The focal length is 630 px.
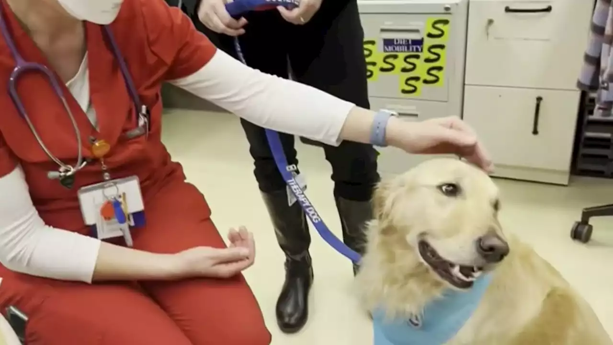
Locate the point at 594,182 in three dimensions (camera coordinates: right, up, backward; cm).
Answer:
(113, -4, -247)

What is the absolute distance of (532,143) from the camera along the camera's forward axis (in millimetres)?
2371

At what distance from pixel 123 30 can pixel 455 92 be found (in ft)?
4.89

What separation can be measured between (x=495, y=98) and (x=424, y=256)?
127 cm

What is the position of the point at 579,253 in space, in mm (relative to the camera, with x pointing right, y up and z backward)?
(886, -262, -2041)

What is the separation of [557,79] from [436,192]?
1250 mm

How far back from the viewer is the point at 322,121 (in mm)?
1221

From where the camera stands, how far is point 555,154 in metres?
2.36

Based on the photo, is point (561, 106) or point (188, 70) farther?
point (561, 106)

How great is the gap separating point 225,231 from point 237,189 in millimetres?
320

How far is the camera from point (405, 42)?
89.8 inches

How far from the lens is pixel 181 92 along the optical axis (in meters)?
3.47

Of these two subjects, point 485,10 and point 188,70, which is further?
point 485,10

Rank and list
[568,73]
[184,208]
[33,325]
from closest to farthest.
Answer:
[33,325], [184,208], [568,73]

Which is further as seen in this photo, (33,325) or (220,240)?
(220,240)

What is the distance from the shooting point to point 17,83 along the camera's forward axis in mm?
1024

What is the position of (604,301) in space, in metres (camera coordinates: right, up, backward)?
(0.87, -0.37, -1.82)

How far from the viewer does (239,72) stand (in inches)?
49.4

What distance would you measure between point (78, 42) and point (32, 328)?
50 cm

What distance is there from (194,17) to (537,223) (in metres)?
1.40

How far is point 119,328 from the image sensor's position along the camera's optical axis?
1057mm

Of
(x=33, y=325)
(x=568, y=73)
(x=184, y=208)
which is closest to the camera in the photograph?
(x=33, y=325)

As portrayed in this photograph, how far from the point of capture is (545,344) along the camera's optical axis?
1.20 m
